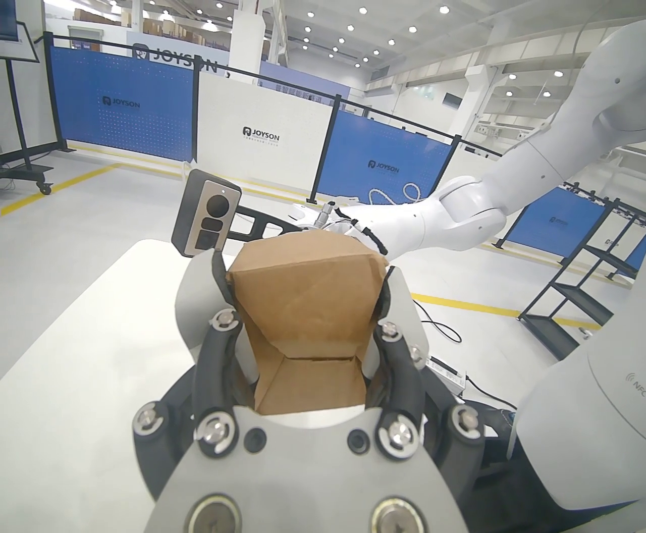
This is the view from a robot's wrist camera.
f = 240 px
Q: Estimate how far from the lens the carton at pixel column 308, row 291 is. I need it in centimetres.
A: Roughly 10.8 cm
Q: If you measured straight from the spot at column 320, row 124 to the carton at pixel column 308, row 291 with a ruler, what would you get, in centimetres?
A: Roughly 286.7 cm
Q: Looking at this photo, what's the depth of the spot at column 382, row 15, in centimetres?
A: Roughly 450.2 cm
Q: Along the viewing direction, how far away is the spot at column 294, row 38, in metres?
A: Roughly 5.035 m
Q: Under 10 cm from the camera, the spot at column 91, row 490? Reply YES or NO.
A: NO
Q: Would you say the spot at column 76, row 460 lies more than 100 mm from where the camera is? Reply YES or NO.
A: YES
